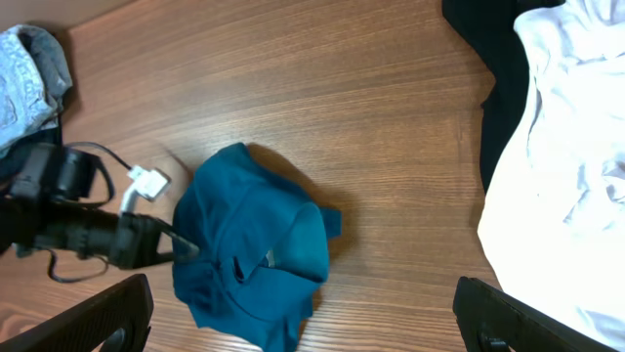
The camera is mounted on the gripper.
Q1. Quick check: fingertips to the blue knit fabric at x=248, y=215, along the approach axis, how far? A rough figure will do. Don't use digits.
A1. Twenty-seven centimetres

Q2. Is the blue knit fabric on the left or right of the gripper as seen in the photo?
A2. Left

